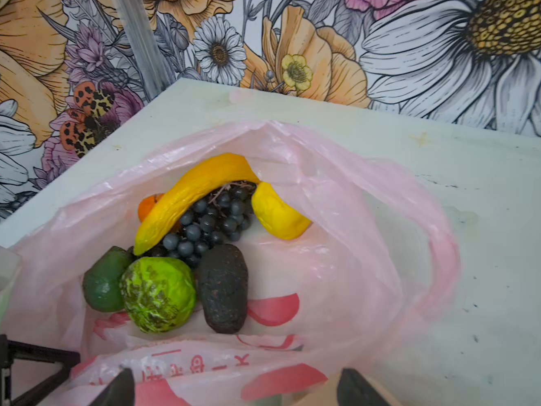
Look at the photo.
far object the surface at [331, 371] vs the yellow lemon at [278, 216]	the yellow lemon at [278, 216]
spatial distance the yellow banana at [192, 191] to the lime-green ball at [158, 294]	109mm
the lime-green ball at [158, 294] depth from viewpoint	237mm
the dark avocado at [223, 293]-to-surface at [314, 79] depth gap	253mm
